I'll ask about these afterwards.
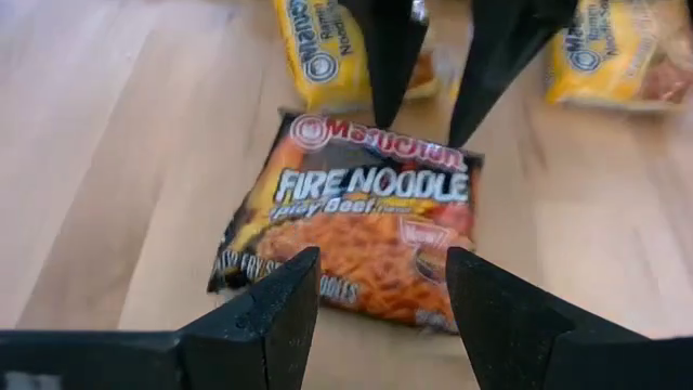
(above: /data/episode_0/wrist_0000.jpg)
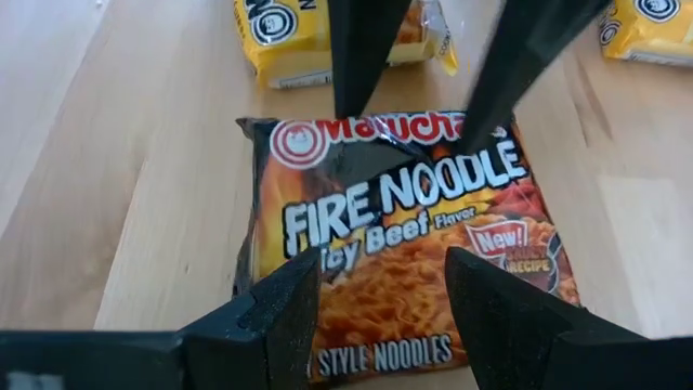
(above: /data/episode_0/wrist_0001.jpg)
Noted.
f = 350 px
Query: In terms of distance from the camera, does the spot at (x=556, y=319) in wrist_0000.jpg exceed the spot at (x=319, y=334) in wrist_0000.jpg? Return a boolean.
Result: false
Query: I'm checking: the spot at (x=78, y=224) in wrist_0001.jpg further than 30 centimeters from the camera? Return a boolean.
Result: false
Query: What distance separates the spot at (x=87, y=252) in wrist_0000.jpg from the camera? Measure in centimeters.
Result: Somewhere near 19.3 centimeters.
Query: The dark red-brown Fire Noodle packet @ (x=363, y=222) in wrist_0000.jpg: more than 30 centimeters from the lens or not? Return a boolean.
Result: false
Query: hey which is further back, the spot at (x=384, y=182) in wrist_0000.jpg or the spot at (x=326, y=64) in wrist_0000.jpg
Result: The farther one is the spot at (x=326, y=64) in wrist_0000.jpg.
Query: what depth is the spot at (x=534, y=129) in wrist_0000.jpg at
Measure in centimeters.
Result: Depth: 25.8 centimeters.
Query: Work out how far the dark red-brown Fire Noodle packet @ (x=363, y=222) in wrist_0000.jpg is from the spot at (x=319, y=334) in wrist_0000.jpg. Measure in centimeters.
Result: roughly 6.4 centimeters
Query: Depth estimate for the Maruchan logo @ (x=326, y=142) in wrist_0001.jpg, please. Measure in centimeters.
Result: Its depth is about 14.5 centimeters.
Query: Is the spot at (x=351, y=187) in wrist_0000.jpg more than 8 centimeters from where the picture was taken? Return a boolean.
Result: true
